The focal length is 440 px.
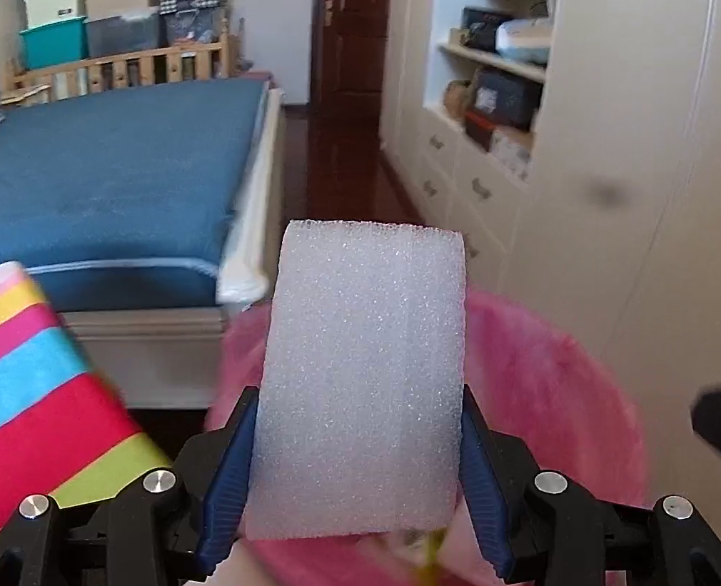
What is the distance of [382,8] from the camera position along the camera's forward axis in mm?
3067

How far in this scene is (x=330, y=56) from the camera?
325.9 centimetres

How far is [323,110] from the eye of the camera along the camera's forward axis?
350.3cm

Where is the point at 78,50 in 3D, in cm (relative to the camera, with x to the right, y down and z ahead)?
(-200.6, -172.5, 230.6)

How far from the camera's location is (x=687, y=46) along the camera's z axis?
463mm

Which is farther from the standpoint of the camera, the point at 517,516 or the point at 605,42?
the point at 605,42

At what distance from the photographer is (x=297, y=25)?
3254 mm

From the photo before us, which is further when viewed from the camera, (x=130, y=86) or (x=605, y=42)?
(x=130, y=86)

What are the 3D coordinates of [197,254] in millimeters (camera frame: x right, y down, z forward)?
(-276, -65, 709)

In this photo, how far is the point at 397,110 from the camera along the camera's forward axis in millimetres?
2343

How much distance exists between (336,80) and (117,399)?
3646 mm

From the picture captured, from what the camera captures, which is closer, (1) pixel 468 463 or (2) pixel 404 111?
(1) pixel 468 463

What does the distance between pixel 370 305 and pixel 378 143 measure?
10.473ft

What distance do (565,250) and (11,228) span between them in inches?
45.58

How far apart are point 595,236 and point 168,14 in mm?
2967

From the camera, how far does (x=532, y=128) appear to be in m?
1.168

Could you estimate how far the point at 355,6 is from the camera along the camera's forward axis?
303.5 cm
